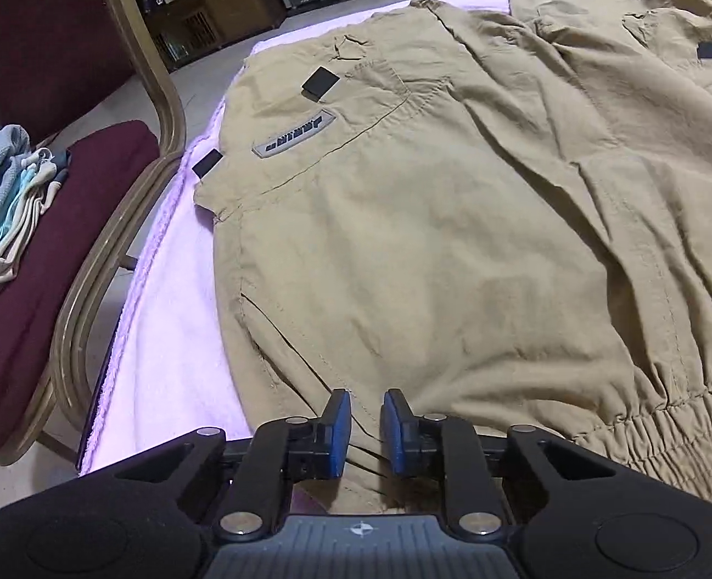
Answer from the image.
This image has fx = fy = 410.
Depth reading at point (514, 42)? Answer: ~26.9cm
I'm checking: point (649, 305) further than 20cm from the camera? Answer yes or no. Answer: no
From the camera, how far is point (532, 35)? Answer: ~26.1cm
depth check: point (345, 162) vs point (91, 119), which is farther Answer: point (91, 119)
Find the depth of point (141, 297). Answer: ~24.7cm
